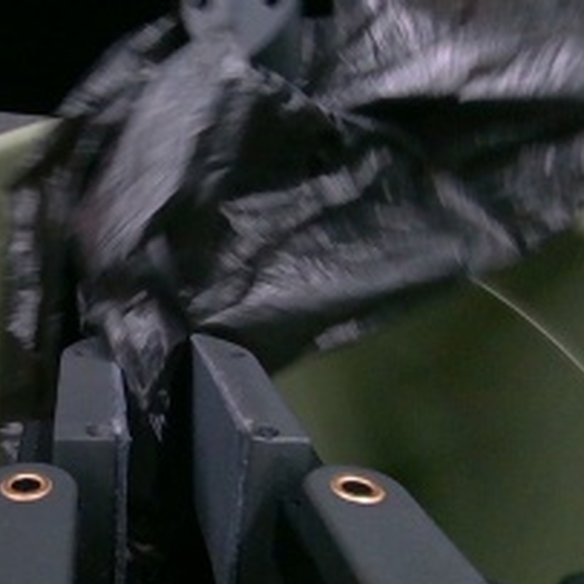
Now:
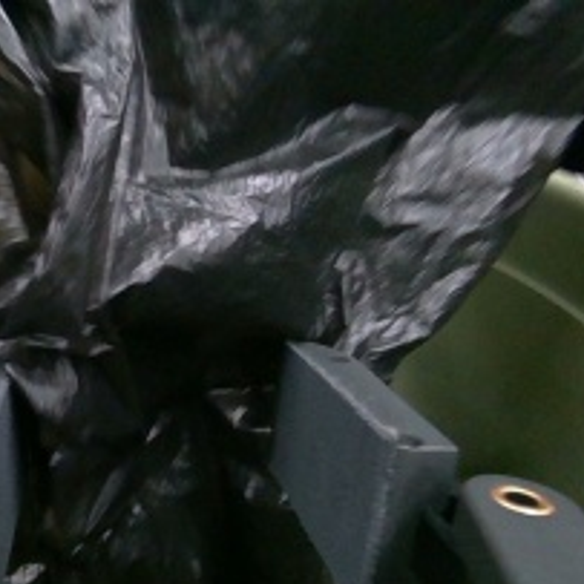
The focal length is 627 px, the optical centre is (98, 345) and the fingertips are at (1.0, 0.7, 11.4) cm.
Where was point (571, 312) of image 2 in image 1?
[525, 317]
